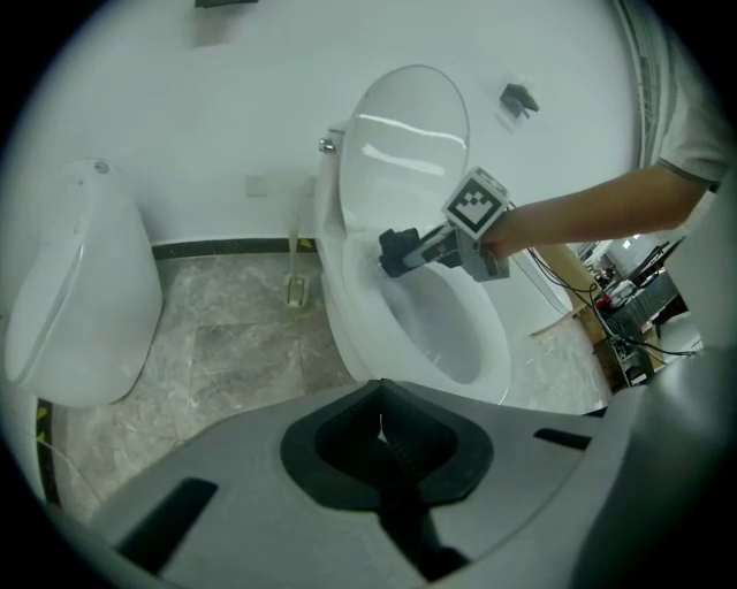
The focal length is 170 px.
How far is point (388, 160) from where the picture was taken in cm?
34.5

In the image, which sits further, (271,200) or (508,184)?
(508,184)

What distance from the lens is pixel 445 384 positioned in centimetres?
24.3

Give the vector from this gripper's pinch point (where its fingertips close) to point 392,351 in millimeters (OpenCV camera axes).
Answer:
(18, 33, 146)

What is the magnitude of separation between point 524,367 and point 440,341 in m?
0.99

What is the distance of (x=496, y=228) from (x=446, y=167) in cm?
31.2

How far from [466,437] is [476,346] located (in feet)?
1.15

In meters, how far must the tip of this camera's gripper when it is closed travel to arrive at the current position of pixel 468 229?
0.21

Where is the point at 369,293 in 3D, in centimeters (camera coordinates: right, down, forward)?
(-1.0, -0.2, 30.2)

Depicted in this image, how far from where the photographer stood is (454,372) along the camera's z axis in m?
0.36

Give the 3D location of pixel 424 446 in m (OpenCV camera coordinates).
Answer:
(0.024, 0.074, 0.067)

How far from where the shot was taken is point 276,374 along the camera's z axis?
1.664ft

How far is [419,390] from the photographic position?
92mm

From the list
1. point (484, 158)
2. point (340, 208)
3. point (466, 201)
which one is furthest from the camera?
point (484, 158)

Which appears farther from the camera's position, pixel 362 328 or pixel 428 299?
pixel 428 299

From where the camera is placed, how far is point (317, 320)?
2.201ft

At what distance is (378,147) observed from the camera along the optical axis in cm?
31.6

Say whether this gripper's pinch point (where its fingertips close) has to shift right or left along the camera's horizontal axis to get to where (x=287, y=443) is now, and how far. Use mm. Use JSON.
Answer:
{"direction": "left", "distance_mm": 39}

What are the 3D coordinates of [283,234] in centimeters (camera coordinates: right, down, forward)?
(-43.2, -28.9, 74.6)

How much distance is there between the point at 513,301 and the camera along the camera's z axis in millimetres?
728

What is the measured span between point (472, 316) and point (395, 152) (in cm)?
42.6

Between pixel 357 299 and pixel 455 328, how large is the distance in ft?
0.88

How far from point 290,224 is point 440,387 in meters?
0.48

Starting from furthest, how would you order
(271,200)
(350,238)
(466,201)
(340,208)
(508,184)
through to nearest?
(508,184)
(271,200)
(340,208)
(350,238)
(466,201)

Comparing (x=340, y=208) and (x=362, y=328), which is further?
(x=340, y=208)

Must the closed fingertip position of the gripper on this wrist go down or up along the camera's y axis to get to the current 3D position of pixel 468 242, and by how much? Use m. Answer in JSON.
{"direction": "up", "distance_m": 0.127}

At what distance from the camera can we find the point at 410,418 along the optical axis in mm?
75
